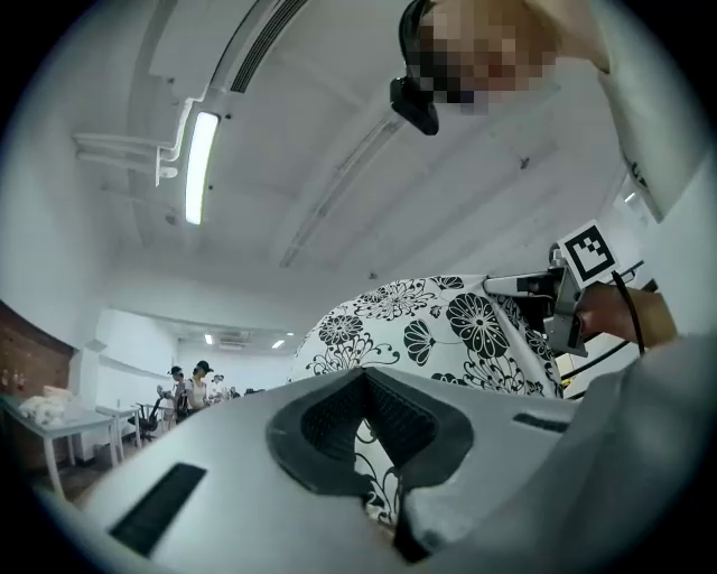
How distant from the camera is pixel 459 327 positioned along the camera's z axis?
0.22 metres

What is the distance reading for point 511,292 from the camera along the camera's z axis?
196 millimetres

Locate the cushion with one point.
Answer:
[449,332]

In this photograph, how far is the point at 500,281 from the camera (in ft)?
0.70
